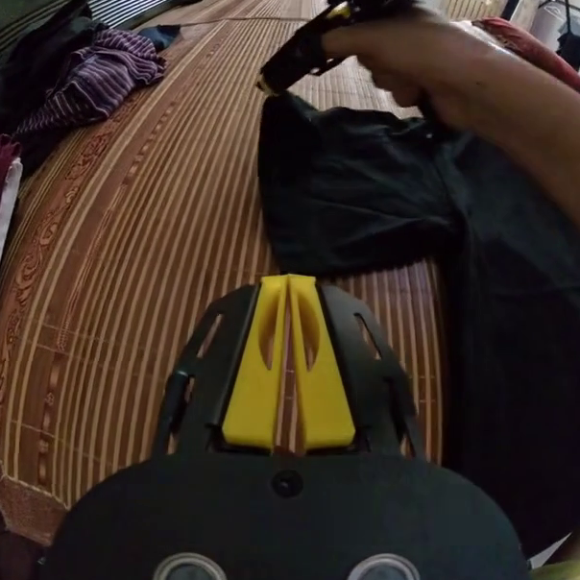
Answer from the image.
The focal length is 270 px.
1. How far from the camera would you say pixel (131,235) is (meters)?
0.258 m.
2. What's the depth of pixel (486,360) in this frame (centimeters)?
22.8 cm.
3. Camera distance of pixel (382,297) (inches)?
10.0 in.
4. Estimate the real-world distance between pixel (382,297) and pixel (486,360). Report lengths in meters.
0.131 m.
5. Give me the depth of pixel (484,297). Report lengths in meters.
0.253 m.
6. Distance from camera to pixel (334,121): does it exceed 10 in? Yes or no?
Yes.
